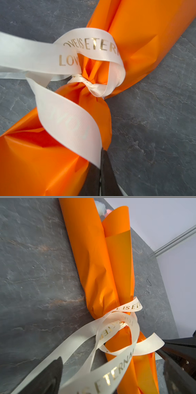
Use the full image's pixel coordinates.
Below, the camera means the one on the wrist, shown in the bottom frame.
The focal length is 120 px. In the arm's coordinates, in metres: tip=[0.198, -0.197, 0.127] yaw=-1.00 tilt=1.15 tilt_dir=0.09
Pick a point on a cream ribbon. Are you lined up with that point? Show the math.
Cream ribbon: at (119, 323)
Spot straight below the gripper: (108, 368)
Error right in the image ≈ 0.075 m
Error up in the image ≈ 0.060 m
Image right, in the arm's axes = (cos(yaw), sin(yaw)) = (cos(-1.00), sin(-1.00)) = (0.540, -0.841)
Image up, in the arm's axes = (-sin(yaw), cos(yaw)) = (0.841, 0.540)
Move = error right × image right + error up × image up = 0.075 × (0.540, -0.841) + 0.060 × (0.841, 0.540) = (0.091, -0.031) m
New position = tip + move = (0.198, -0.197) + (0.091, -0.031) = (0.289, -0.228) m
Distance to move = √(0.091² + (-0.031)²) = 0.096 m
Lined up (within 0.02 m)? 0.096 ≥ 0.02, so no
